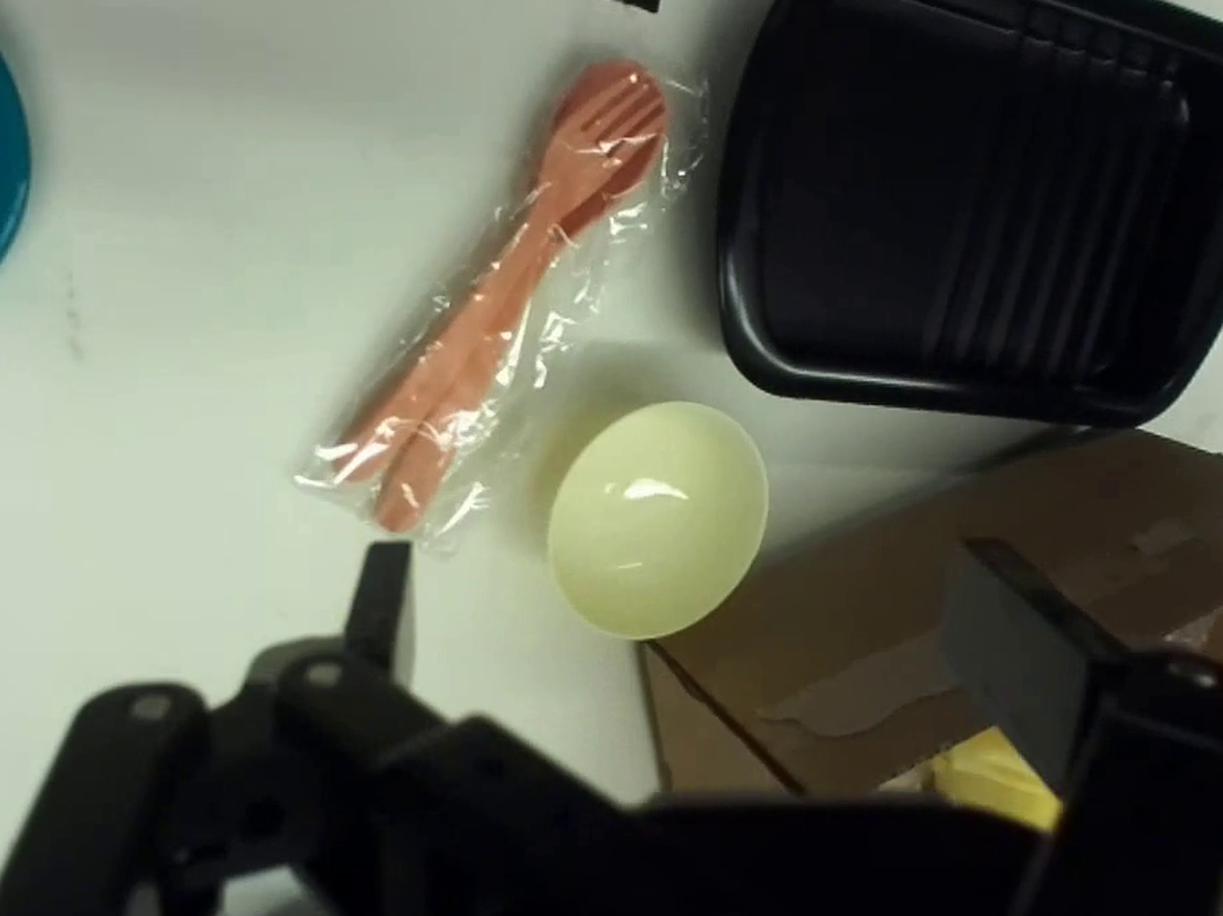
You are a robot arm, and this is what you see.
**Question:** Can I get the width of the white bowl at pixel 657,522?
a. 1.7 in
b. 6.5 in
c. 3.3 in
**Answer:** c

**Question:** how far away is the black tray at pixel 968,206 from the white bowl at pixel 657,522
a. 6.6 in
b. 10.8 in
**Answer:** a

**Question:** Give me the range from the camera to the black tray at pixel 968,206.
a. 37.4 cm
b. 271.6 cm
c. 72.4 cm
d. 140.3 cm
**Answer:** a

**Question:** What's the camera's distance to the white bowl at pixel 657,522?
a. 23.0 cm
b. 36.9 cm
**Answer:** b

